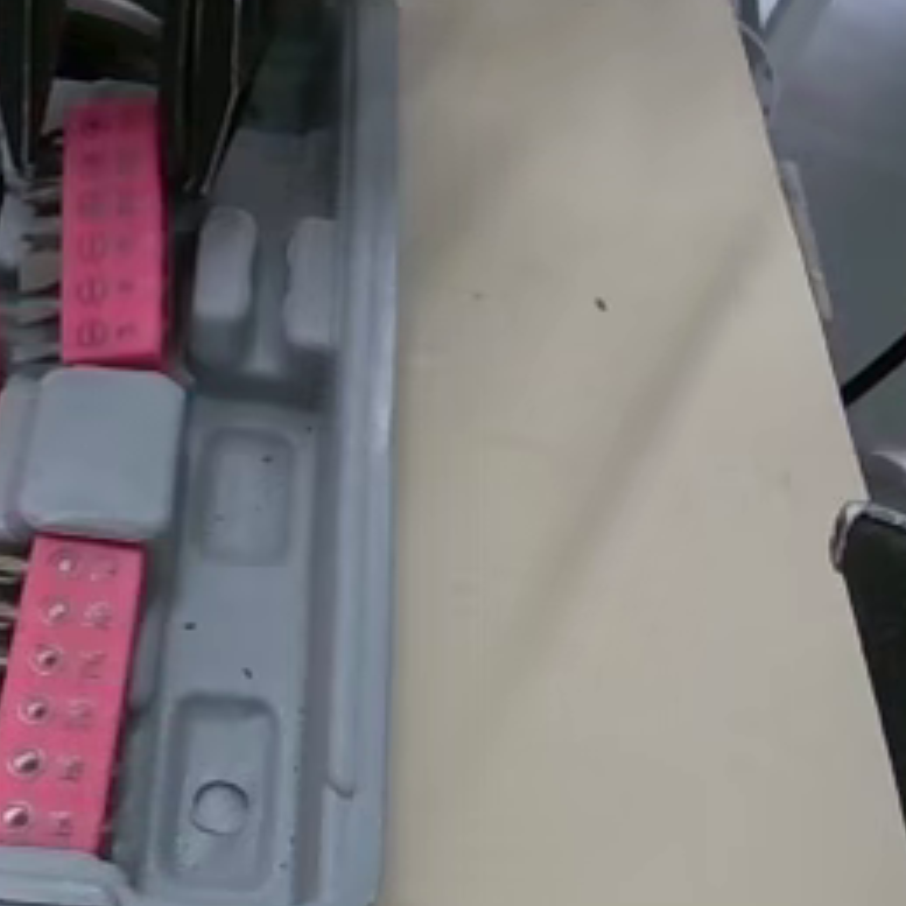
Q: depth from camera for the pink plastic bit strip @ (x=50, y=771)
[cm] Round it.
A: 17
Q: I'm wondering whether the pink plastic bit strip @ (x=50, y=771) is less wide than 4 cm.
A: Yes
